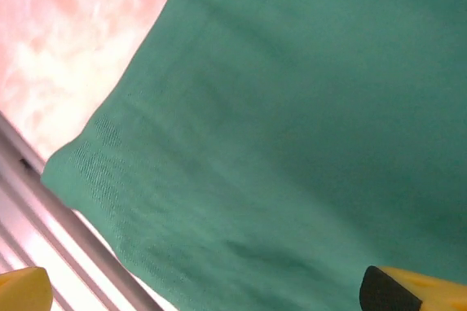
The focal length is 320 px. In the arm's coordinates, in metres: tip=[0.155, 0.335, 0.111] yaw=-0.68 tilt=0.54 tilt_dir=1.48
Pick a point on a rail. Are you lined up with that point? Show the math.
Rail: pixel (2, 208)
Spot straight below the gripper: (260, 221)
Error right in the image: about -0.203 m
Error up in the image: about -0.002 m
Image right, in the arm's axes = (cos(yaw), sin(yaw)) = (cos(-0.68), sin(-0.68)) = (0.778, -0.629)
Image up, in the arm's axes = (-sin(yaw), cos(yaw)) = (0.629, 0.778)
Move = error right * image right + error up * image up = -0.203 * (0.778, -0.629) + (-0.002) * (0.629, 0.778) = (-0.159, 0.126) m
Target = tip + move = (0.155, 0.335) + (-0.159, 0.126) = (-0.004, 0.461) m
Length of the move = sqrt((-0.159)^2 + 0.126^2) = 0.203 m
Lined up (within 0.02 m)? 0.203 >= 0.02, so no
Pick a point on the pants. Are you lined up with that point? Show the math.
Pants: pixel (288, 142)
Spot straight below the gripper: (260, 221)
Error right in the image: about 0.016 m
Error up in the image: about 0.046 m
Image right, in the arm's axes = (cos(yaw), sin(yaw)) = (cos(-0.68), sin(-0.68)) = (0.778, -0.629)
Image up, in the arm's axes = (-sin(yaw), cos(yaw)) = (0.629, 0.778)
Move = error right * image right + error up * image up = 0.016 * (0.778, -0.629) + 0.046 * (0.629, 0.778) = (0.041, 0.026) m
Target = tip + move = (0.155, 0.335) + (0.041, 0.026) = (0.196, 0.361) m
Length of the move = sqrt(0.041^2 + 0.026^2) = 0.049 m
Lined up (within 0.02 m)? 0.049 >= 0.02, so no
